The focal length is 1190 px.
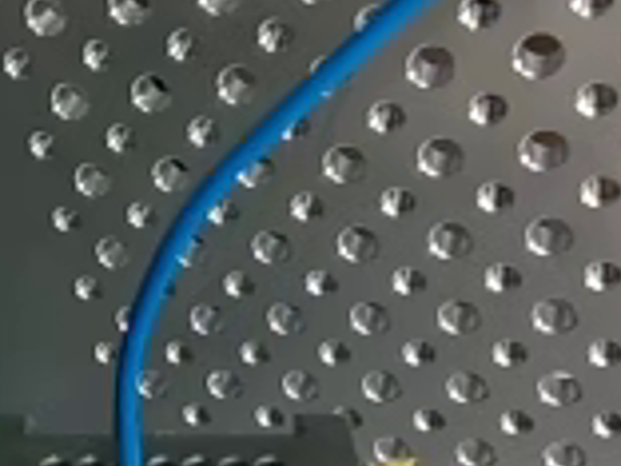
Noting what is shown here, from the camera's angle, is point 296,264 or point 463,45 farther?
point 296,264

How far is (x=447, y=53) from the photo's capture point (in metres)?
0.250

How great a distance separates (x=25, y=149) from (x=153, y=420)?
0.083 meters

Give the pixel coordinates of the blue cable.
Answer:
(185, 233)

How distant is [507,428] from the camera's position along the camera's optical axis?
293 millimetres

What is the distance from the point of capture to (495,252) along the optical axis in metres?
0.267

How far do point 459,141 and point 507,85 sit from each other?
1.5 cm

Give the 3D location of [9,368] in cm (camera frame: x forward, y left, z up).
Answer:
(31.7, 8.1, -3.6)

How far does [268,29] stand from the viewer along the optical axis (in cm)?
25.4

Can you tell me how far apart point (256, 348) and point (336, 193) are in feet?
0.171

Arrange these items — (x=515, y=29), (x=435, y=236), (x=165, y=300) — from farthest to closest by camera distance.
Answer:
(x=165, y=300), (x=435, y=236), (x=515, y=29)

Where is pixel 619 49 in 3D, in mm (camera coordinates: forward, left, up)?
(239, -57, 34)

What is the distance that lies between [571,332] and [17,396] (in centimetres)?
14.7

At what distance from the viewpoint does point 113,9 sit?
10.08 inches

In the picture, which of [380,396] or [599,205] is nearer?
[599,205]

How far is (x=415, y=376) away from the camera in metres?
0.289

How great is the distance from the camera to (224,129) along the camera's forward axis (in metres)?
0.265

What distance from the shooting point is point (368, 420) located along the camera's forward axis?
29.9 centimetres
